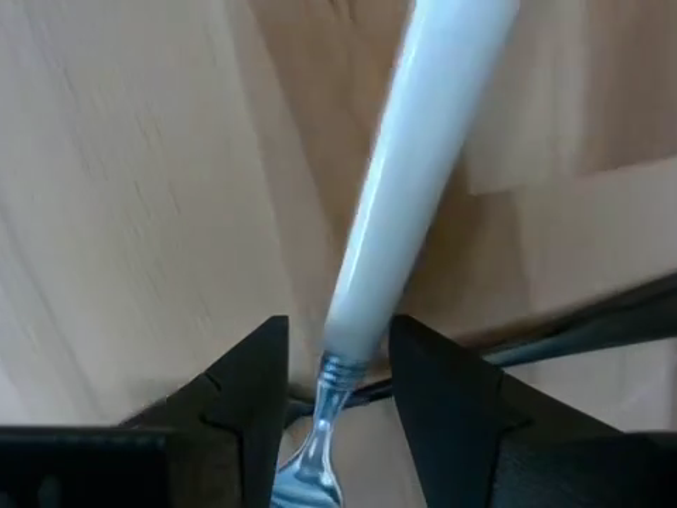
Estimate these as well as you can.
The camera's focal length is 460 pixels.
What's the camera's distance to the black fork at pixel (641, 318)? 11 centimeters.
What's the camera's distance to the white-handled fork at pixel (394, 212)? 10 centimeters.
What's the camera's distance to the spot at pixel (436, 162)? 9 centimeters.
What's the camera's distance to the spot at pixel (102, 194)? 10 centimeters.
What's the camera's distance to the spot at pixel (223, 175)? 10 centimeters.
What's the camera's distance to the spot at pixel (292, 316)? 11 centimeters.
